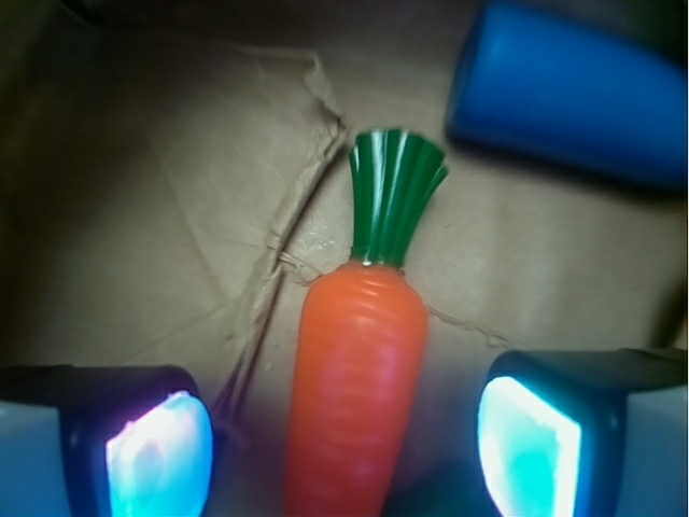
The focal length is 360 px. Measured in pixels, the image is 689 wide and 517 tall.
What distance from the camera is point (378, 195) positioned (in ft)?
0.264

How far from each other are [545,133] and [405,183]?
0.133 feet

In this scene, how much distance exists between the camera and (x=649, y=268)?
0.311ft

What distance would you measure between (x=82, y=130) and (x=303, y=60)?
0.074 m

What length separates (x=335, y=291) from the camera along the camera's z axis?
0.245ft

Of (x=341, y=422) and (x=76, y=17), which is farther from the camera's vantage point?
(x=76, y=17)

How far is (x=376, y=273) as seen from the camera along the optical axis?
7.7cm

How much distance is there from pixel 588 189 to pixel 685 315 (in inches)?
1.82

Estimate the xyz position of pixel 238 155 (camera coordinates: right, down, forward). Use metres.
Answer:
(-0.026, -0.031, 0.103)

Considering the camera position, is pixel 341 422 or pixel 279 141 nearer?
pixel 341 422

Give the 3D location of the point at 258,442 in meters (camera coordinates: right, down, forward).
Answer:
(-0.019, 0.049, 0.095)

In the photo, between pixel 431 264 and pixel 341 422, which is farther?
pixel 431 264

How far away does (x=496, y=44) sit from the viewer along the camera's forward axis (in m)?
0.079

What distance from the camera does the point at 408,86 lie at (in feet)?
0.343

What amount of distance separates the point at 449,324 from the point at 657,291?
6.3 cm

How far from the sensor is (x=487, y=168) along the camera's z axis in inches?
3.96

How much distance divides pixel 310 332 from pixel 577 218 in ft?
0.273

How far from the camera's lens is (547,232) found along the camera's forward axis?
98mm

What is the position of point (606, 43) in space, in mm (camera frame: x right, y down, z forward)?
(70, -55, 79)

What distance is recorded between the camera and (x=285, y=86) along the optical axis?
10.1cm

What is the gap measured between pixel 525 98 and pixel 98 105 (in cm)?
12.6
